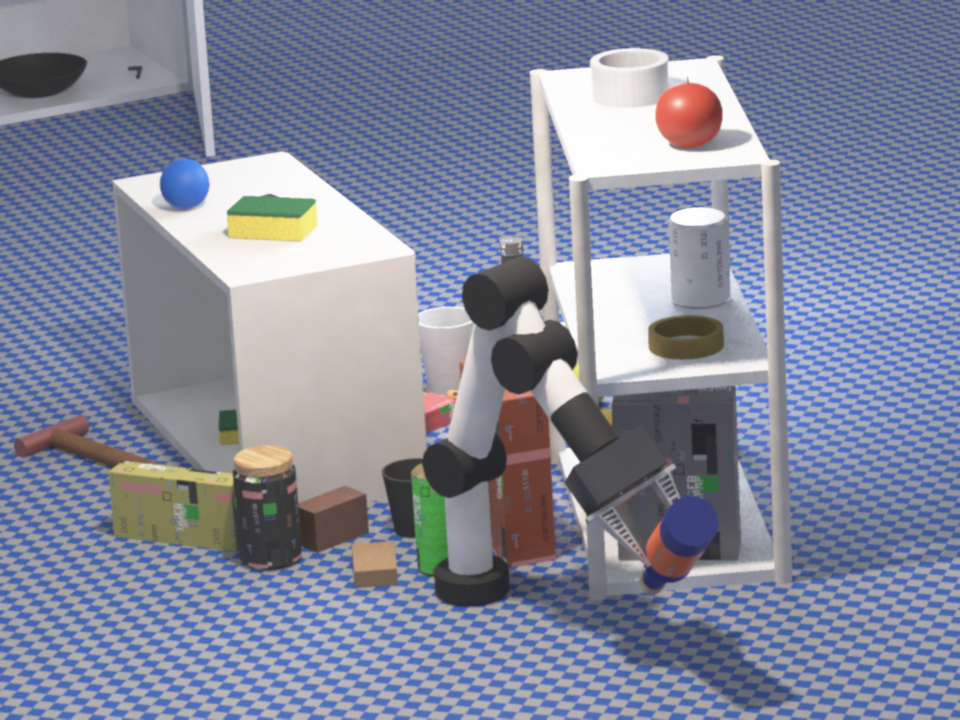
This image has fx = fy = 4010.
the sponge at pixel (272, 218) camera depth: 515 centimetres
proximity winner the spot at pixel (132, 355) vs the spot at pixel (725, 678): The spot at pixel (725, 678)
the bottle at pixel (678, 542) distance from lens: 450 centimetres
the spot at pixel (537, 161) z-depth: 511 centimetres
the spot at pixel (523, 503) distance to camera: 492 centimetres
